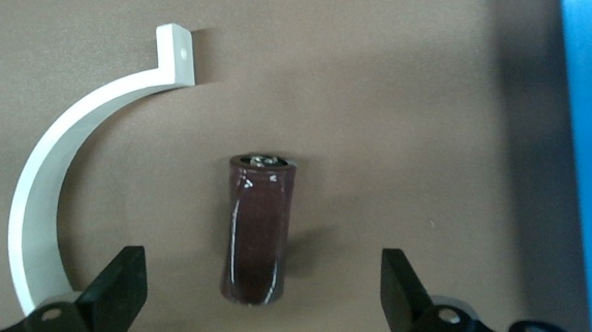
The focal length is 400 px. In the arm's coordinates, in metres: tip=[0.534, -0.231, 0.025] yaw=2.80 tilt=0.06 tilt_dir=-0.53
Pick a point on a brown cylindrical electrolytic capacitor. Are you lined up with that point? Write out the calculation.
Brown cylindrical electrolytic capacitor: pixel (258, 229)
Going straight down, the gripper lands at: (264, 264)
Error right in the picture ≈ -0.002 m
Error up in the picture ≈ 0.015 m
Picture right, in the arm's axes = (cos(yaw), sin(yaw)) = (cos(2.80), sin(2.80)) = (-0.942, 0.335)
Picture up, in the arm's axes = (-sin(yaw), cos(yaw)) = (-0.335, -0.942)
Move = error right × picture right + error up × picture up = -0.002 × (-0.942, 0.335) + 0.015 × (-0.335, -0.942) = (-0.003, -0.015) m
Goal = tip + move = (0.534, -0.231) + (-0.003, -0.015) = (0.531, -0.246) m
Length of the move = √((-0.003)² + (-0.015)²) = 0.015 m
Lined up (within 0.02 m)? 0.015 < 0.02, so yes
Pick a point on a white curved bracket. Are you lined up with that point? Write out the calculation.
White curved bracket: pixel (41, 187)
Going straight down, the gripper lands at: (264, 264)
Error right in the picture ≈ -0.102 m
Error up in the picture ≈ 0.032 m
Picture right, in the arm's axes = (cos(yaw), sin(yaw)) = (cos(2.80), sin(2.80)) = (-0.942, 0.335)
Picture up, in the arm's axes = (-sin(yaw), cos(yaw)) = (-0.335, -0.942)
Move = error right × picture right + error up × picture up = -0.102 × (-0.942, 0.335) + 0.032 × (-0.335, -0.942) = (0.085, -0.064) m
Goal = tip + move = (0.534, -0.231) + (0.085, -0.064) = (0.619, -0.295) m
Length of the move = √(0.085² + (-0.064)²) = 0.106 m
Lined up (within 0.02 m)? 0.106 ≥ 0.02, so no
